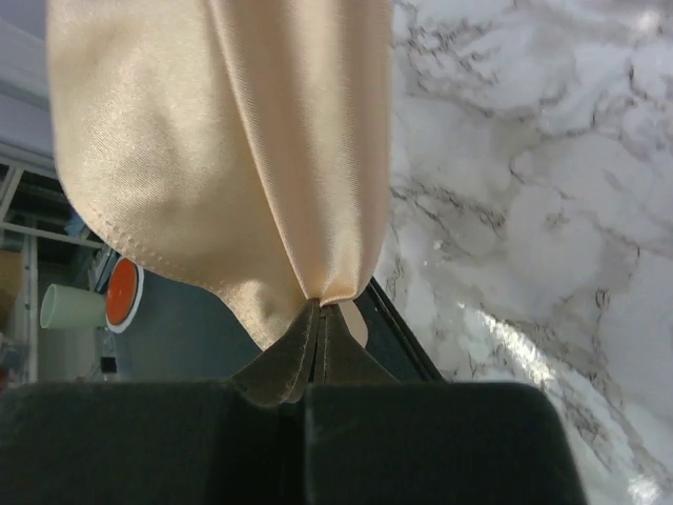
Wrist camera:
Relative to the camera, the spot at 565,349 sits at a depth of 27.0 cm.
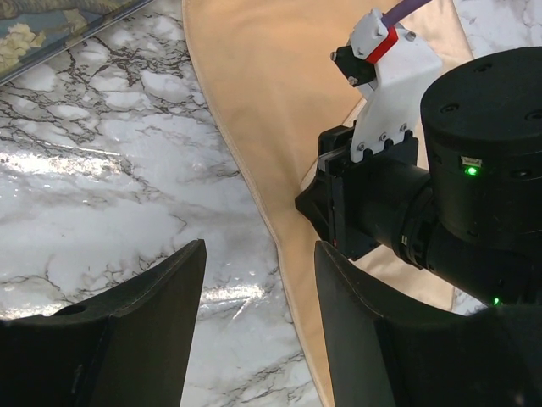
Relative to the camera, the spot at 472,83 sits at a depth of 12.4 cm.
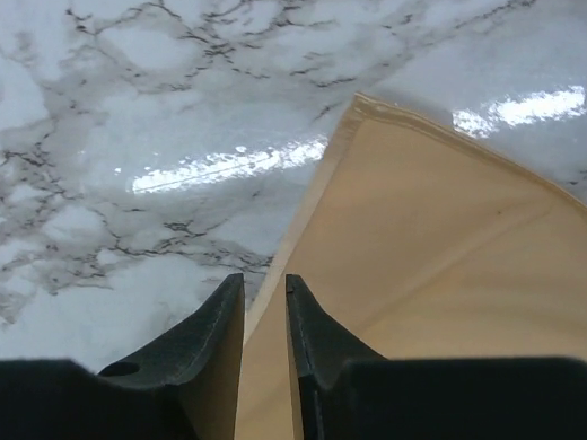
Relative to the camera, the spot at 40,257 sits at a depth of 26.8 cm.
